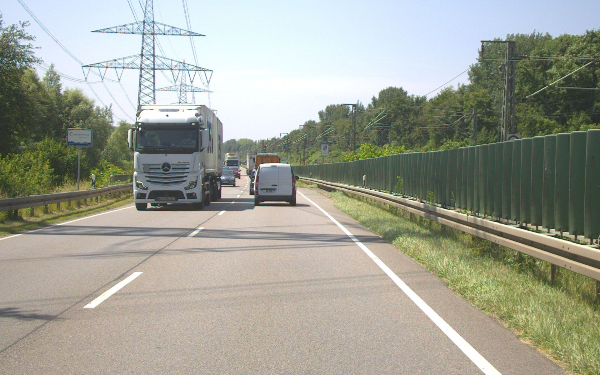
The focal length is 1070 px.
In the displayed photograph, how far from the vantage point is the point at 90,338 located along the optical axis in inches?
375

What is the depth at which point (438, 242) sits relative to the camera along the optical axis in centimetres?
2054

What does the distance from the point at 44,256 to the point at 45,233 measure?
7.01m

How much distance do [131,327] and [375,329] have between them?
234 centimetres

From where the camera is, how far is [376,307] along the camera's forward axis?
39.1ft

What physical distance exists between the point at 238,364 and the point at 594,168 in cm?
575

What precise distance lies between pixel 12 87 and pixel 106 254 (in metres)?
59.4

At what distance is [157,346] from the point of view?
29.9 feet

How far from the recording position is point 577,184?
12.8 metres

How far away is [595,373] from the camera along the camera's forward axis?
790 centimetres

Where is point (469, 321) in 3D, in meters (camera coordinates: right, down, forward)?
(1.73, 1.38, 10.78)

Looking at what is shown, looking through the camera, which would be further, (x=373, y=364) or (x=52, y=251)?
(x=52, y=251)

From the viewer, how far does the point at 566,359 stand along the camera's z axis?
8.55 m

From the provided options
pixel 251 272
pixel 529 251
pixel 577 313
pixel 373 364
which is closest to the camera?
pixel 373 364

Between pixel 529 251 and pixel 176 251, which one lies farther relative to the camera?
pixel 176 251

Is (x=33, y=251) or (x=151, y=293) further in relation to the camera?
(x=33, y=251)

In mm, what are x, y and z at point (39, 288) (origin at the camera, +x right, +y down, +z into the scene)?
(-3250, 1306, 13448)

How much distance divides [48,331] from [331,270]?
693 centimetres

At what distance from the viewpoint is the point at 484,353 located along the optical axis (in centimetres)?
896

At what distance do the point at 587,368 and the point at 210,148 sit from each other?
32.7 meters

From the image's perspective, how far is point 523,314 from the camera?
10987mm

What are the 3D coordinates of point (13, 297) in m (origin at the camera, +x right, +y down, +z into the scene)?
(-3.35, 1.33, 12.62)

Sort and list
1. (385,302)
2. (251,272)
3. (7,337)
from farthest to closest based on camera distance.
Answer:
(251,272)
(385,302)
(7,337)
